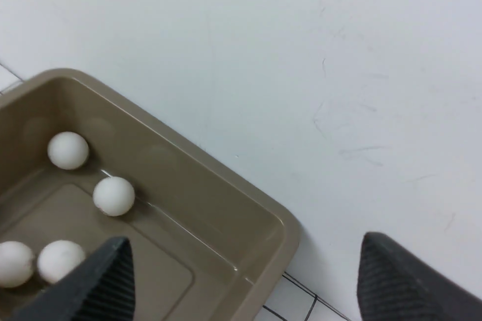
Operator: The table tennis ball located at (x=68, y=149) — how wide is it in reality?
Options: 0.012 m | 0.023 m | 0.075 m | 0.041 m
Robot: 0.041 m
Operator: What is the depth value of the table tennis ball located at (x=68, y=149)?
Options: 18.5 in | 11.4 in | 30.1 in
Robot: 18.5 in
